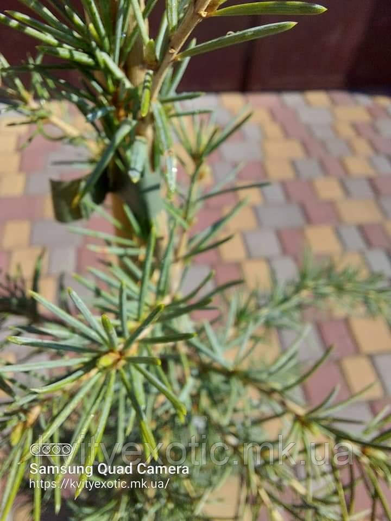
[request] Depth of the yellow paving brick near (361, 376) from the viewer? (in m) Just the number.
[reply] 1.681
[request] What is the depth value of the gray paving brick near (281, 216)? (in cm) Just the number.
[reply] 201.3
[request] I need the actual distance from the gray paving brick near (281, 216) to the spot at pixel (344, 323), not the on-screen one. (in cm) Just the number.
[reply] 42.8
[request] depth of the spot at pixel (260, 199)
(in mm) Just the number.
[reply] 2054
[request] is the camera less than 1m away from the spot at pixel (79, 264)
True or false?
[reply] False
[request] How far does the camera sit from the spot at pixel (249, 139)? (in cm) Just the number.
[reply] 225.0
